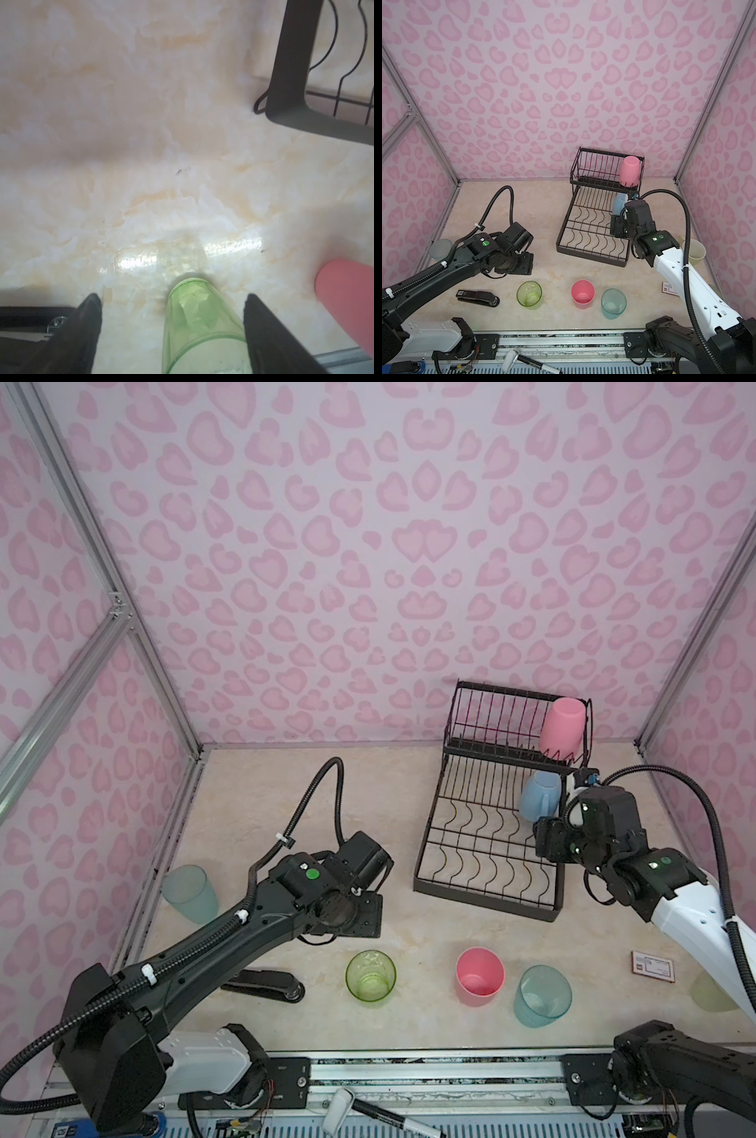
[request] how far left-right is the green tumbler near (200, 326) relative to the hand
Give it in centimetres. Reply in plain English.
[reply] With respect to the gripper tips, the lateral displacement of the green tumbler near (200, 326) is 2.2cm to the right.
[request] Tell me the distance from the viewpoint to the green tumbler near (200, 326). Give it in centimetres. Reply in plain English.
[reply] The photo places the green tumbler near (200, 326) at a depth of 16.0cm.
